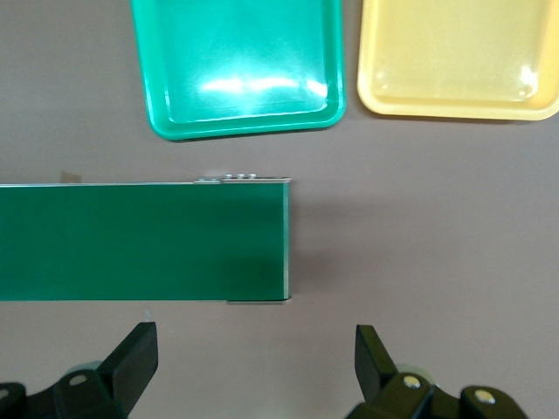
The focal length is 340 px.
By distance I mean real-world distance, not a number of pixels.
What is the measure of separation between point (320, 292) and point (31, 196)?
39.5cm

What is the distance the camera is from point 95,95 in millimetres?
447

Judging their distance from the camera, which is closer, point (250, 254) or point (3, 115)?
point (250, 254)

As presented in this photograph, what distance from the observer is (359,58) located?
43.4 cm

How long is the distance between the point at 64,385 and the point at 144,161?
40.0 cm

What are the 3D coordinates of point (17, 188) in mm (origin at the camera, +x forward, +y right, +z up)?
(398, -315, 26)

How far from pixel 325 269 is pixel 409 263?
0.401ft

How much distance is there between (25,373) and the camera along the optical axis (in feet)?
1.745

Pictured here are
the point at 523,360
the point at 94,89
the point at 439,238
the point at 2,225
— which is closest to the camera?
the point at 2,225

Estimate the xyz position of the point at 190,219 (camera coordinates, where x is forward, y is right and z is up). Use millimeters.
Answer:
(407, -109, -10)

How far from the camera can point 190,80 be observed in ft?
1.448

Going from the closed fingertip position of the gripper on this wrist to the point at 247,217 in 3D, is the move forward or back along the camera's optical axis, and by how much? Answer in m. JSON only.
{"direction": "forward", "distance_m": 0.244}

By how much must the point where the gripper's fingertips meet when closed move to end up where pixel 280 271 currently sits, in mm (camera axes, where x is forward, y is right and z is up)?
(260, 10, -16)

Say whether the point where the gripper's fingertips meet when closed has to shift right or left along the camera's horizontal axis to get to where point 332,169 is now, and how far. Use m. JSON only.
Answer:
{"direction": "right", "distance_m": 0.080}

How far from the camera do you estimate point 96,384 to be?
0.105 m

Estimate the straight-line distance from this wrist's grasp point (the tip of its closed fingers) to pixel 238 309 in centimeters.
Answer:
36.0

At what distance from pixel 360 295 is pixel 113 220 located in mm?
353

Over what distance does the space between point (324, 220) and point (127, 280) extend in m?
0.271

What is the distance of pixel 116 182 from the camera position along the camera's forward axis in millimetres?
470

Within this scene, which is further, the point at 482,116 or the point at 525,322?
the point at 525,322

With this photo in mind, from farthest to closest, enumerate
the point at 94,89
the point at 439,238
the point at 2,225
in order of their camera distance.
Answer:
1. the point at 439,238
2. the point at 94,89
3. the point at 2,225

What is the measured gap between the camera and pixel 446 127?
17.76 inches

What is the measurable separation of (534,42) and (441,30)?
120 mm

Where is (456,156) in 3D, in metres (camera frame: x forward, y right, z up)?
(0.459, 0.239, 0.074)

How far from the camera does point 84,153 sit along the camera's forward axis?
1.517 ft

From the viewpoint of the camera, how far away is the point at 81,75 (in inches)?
17.39

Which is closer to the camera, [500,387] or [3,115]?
[3,115]
